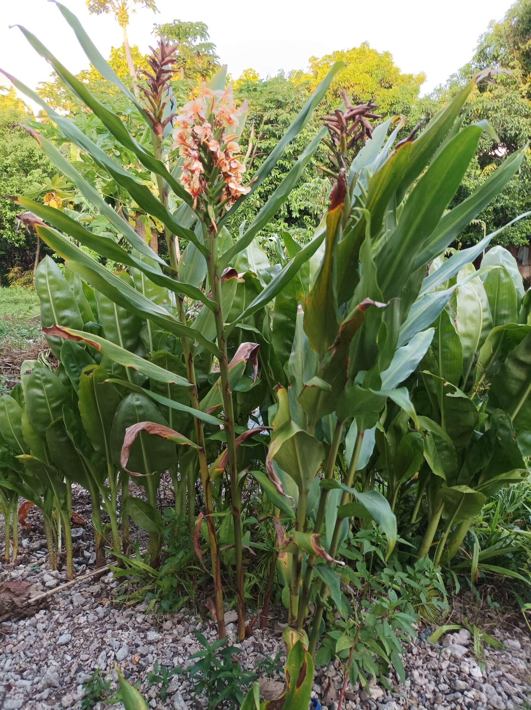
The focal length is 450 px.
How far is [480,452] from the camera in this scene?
3.94 feet

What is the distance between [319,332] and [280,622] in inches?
33.8

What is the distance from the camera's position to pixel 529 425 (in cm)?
120

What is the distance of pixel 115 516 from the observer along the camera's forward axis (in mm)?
1264

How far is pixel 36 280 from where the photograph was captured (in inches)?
48.5

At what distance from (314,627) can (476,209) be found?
32.1 inches

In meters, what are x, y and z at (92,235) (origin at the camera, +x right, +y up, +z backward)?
(-0.28, 0.19, -0.72)

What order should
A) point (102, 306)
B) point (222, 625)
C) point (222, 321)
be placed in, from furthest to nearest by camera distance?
point (102, 306)
point (222, 625)
point (222, 321)

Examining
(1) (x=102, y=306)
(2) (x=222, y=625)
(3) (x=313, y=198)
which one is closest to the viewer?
(2) (x=222, y=625)

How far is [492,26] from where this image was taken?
11438 millimetres

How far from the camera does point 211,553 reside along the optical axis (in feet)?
3.47

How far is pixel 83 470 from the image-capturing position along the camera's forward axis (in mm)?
1229

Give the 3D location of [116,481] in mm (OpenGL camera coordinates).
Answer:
(-448, -379, -1345)

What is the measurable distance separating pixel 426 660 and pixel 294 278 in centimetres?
100

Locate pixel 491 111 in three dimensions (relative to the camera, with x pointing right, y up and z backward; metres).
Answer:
(5.08, 5.48, -10.05)

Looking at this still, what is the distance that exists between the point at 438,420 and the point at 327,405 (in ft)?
2.25

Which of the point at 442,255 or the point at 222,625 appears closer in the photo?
the point at 222,625

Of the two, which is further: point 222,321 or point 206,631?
point 206,631

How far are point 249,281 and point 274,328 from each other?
143mm

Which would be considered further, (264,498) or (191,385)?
(264,498)

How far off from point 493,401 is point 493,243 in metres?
10.9

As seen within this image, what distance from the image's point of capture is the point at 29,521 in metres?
1.66

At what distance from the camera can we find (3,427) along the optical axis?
1291mm
